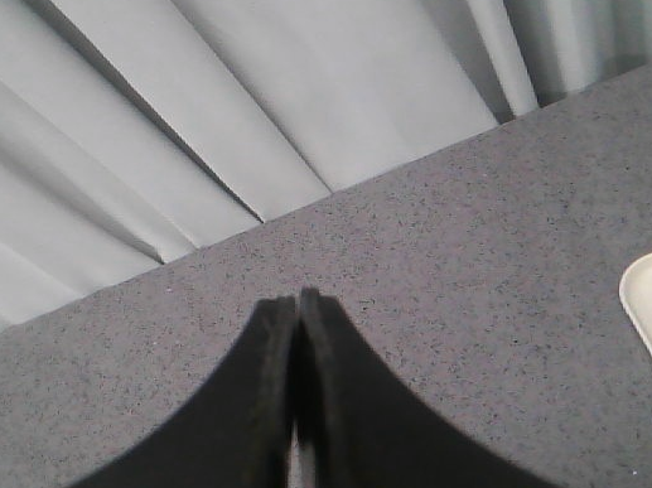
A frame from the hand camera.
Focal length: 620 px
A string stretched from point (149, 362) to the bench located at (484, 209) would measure 382 millimetres.
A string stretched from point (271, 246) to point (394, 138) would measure 179 millimetres.
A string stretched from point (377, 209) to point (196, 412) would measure 579 millimetres.
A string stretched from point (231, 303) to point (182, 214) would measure 112 millimetres.
